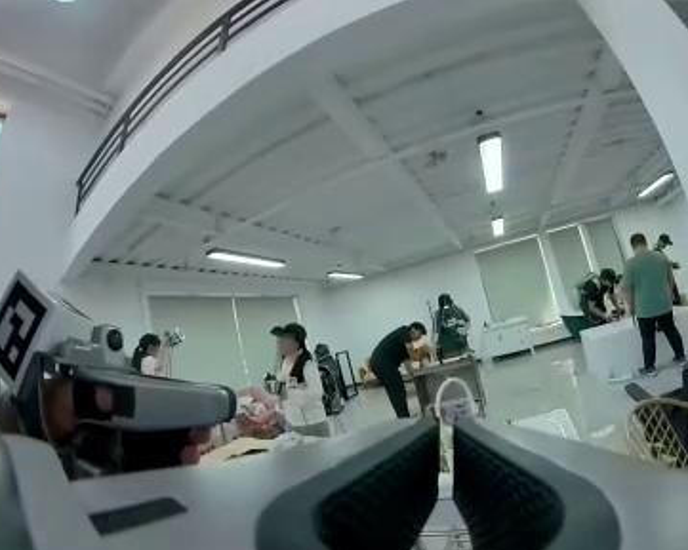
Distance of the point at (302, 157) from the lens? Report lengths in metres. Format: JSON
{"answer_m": 2.43}
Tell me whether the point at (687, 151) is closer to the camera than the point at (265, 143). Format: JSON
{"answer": true}
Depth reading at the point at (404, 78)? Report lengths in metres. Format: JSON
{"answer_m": 1.70}
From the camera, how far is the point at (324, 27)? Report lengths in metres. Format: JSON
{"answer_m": 1.14}
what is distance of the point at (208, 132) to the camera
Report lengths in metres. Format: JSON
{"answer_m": 1.69}
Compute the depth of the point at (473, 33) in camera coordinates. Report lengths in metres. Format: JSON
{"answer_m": 1.30}
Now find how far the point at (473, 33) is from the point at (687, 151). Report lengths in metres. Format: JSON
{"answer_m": 1.39}
